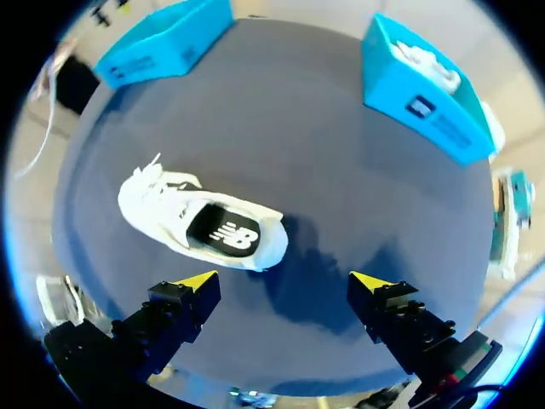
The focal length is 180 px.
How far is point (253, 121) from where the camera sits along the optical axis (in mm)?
281

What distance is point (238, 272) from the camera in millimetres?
255

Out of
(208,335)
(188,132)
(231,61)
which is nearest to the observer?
(208,335)

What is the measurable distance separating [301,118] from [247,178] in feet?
0.466

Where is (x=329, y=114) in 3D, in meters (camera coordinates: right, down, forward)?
(0.084, -0.175, 0.291)

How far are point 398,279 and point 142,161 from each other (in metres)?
0.545

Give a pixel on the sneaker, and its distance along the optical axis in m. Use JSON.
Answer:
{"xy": [200, 225], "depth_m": 0.220}

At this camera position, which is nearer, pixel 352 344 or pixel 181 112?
pixel 352 344

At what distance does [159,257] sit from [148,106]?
339mm

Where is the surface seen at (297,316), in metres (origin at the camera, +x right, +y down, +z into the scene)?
(0.021, 0.173, 0.253)

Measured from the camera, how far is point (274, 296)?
255mm

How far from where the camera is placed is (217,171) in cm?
26.9

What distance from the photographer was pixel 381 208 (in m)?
0.279

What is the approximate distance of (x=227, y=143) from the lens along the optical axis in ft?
0.902

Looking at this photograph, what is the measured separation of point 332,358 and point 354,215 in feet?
0.908

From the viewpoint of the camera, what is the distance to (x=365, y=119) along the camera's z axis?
0.968ft

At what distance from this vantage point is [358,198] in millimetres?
278

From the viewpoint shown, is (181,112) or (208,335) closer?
(208,335)

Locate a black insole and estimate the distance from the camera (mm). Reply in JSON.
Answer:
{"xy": [223, 233], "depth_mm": 222}
